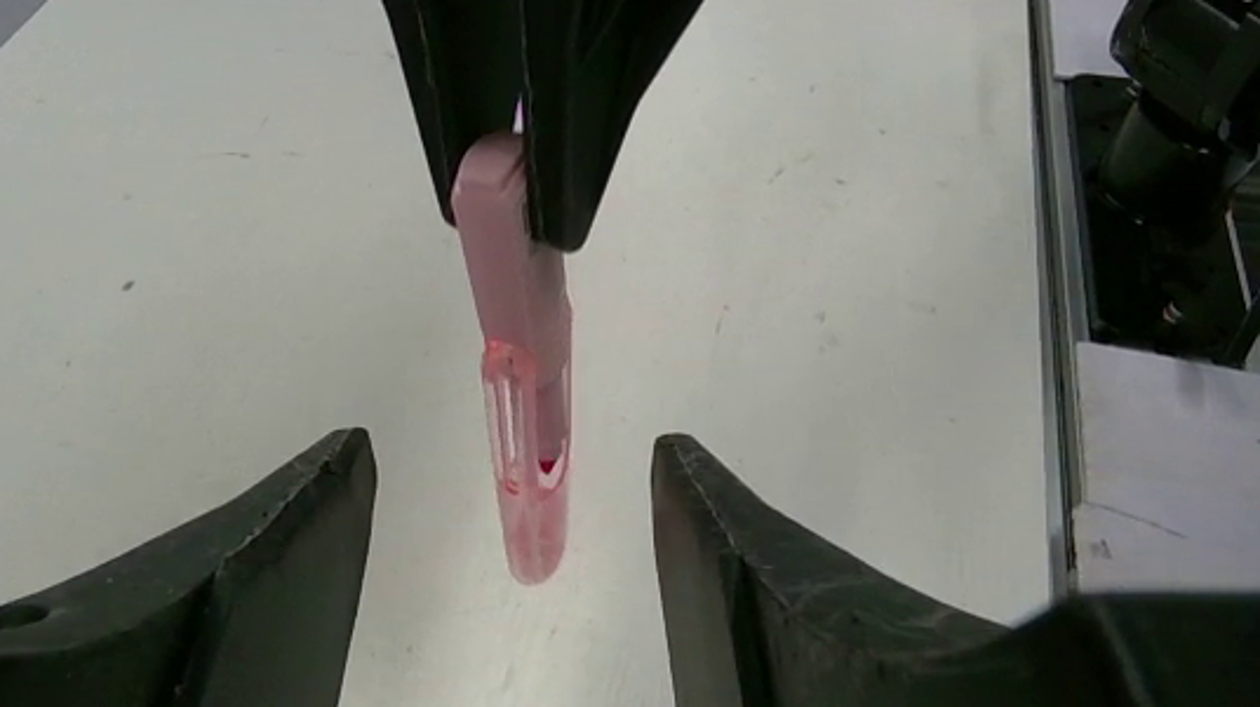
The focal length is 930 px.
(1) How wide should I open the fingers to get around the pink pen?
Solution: 18 millimetres
